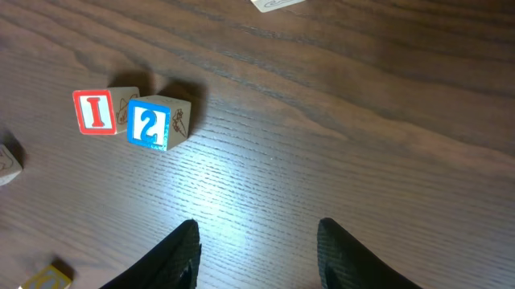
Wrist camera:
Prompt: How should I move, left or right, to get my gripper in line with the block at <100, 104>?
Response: Relative to the gripper, the block at <100, 104> is on the left.

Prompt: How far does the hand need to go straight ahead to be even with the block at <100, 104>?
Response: The remaining forward travel before the fingers are even with the block at <100, 104> is 92 mm.

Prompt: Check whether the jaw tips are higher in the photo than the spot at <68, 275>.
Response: Yes.

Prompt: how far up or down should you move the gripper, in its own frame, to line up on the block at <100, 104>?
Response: In gripper coordinates, the vertical delta from the gripper's pointing axis to the block at <100, 104> is 24 mm up.

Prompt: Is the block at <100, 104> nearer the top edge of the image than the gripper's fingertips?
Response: Yes.

